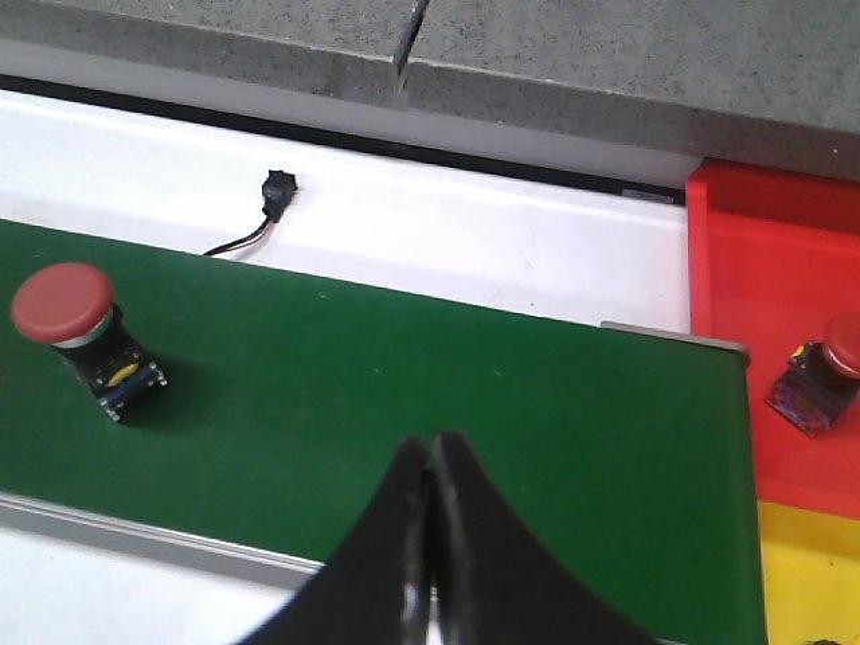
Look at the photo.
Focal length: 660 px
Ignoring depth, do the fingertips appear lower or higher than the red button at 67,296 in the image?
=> Lower.
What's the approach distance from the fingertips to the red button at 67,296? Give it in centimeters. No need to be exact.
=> 15 centimeters.
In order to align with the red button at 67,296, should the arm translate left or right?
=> Left.
